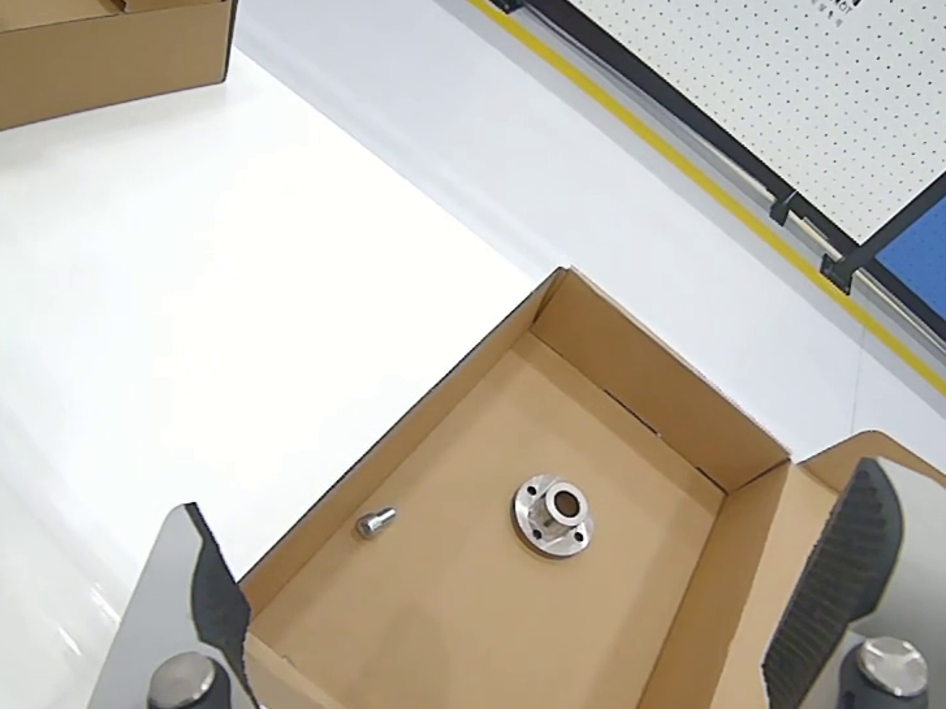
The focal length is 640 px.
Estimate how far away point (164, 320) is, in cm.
34.1
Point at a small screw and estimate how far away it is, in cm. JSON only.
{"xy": [372, 519], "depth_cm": 33.4}
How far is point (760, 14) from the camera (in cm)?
146.2
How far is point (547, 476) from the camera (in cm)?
39.8
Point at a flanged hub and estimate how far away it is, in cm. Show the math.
Pixel: (551, 509)
Edge pixels: (552, 476), (552, 558)
Apparent size = 558 - 476 = 82 px
Physical size ~ 4.8 cm
Distance = focal length * physical size / apparent size = 640 * 4.8 / 82 = 37.5 cm
